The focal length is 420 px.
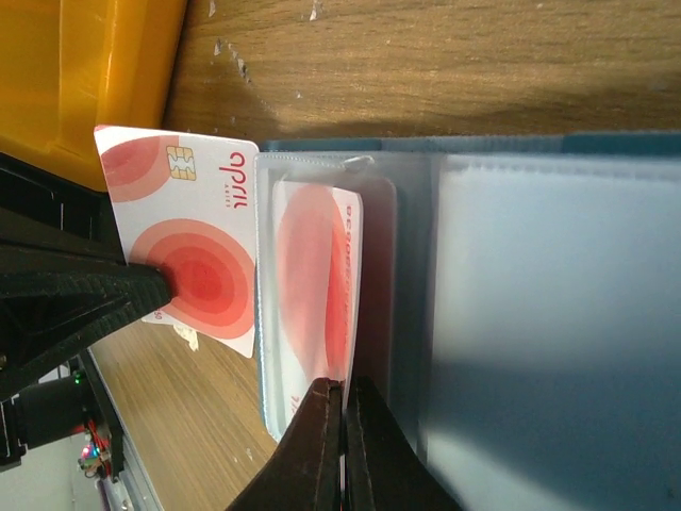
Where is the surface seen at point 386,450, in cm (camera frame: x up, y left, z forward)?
(-2.9, -0.7, 6.1)

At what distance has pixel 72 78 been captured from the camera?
6.19 inches

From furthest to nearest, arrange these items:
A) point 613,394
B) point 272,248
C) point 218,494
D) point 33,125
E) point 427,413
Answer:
point 218,494 > point 33,125 > point 272,248 > point 427,413 > point 613,394

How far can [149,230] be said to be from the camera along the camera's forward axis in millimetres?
150

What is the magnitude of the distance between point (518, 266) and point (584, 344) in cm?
1.6

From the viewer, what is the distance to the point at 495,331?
0.257 ft

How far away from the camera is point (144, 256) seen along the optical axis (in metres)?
0.16

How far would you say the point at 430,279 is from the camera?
0.09 metres

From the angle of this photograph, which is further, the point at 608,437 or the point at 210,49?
the point at 210,49

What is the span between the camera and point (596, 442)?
0.07 metres

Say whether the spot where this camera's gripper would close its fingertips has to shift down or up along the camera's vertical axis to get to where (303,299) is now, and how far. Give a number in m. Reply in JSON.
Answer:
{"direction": "up", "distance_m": 0.022}

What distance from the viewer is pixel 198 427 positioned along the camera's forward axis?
0.732 feet

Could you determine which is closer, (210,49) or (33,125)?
(210,49)

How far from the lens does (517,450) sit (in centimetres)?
7.9

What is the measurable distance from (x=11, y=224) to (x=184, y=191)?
6.8cm

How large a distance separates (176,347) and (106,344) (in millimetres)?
201

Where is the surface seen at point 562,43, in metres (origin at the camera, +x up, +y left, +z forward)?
(0.035, -0.036, 0.068)

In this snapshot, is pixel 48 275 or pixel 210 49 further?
pixel 210 49

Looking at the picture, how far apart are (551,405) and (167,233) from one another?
0.13 metres

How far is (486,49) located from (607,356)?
5.8cm

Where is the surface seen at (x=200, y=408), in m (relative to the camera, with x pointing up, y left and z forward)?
(-0.079, 0.074, 0.217)

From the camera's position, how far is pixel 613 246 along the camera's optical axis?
0.06 meters

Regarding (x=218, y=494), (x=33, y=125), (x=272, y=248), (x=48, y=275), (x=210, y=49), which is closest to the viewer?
(x=272, y=248)

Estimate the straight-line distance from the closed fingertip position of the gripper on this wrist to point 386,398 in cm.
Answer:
1.4

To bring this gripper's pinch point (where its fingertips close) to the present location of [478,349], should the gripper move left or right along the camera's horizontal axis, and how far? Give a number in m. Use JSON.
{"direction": "right", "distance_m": 0.026}

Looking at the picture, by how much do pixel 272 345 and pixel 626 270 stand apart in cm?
9.3

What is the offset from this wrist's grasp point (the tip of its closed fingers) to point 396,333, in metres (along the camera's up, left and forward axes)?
(0.015, -0.012, 0.003)
